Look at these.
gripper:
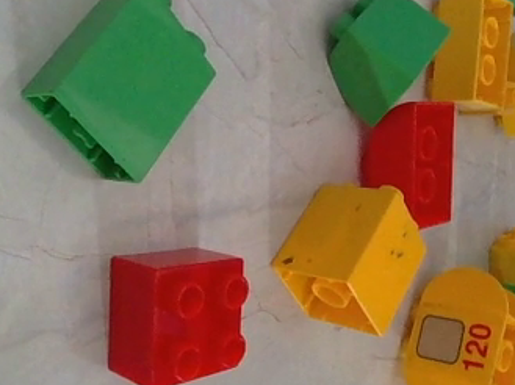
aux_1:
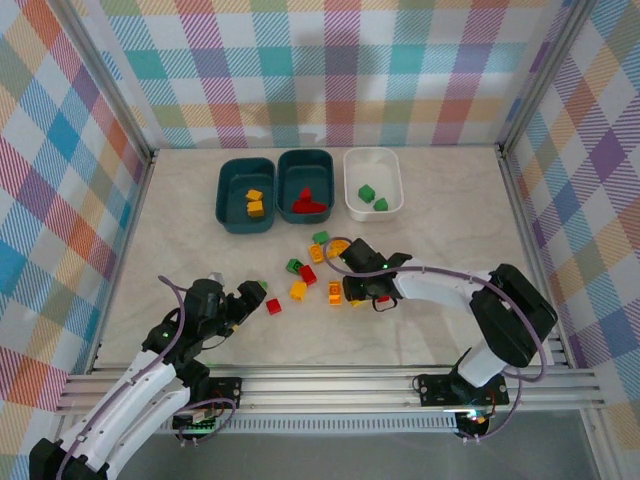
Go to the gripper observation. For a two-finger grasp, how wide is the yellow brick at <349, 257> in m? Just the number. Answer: 0.04
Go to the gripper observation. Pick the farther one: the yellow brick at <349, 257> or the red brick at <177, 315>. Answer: yellow brick
